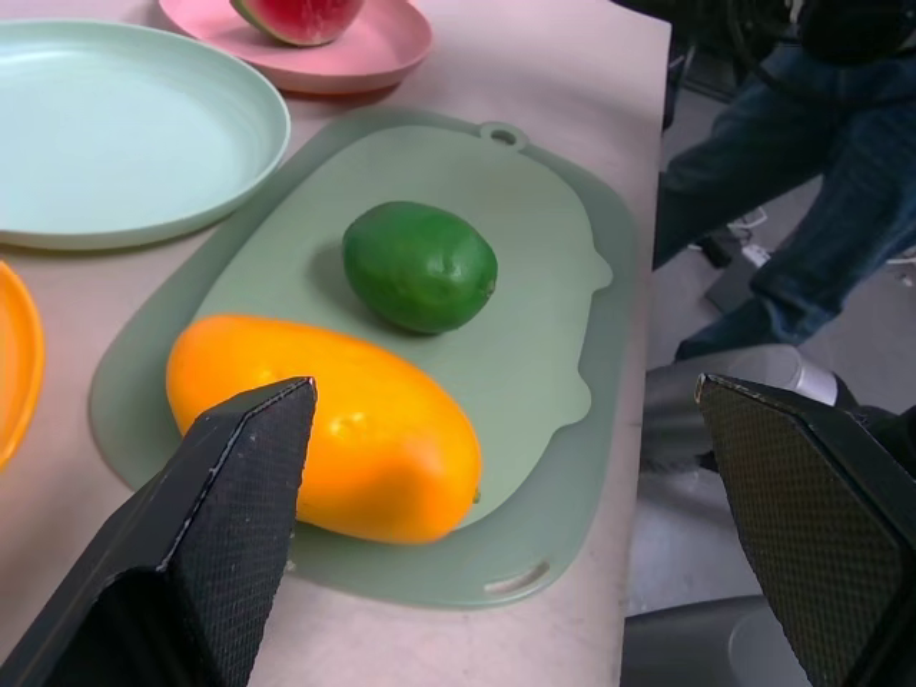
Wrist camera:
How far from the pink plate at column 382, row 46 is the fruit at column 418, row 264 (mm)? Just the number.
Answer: 263
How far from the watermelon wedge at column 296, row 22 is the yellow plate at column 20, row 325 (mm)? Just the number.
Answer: 262
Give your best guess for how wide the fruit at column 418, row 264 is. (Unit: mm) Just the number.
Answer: 58
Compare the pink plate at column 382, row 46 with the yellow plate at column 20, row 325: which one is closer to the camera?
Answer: yellow plate
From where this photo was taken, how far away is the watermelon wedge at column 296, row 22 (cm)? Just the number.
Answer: 34.5
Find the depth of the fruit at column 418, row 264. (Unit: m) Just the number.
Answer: 0.192
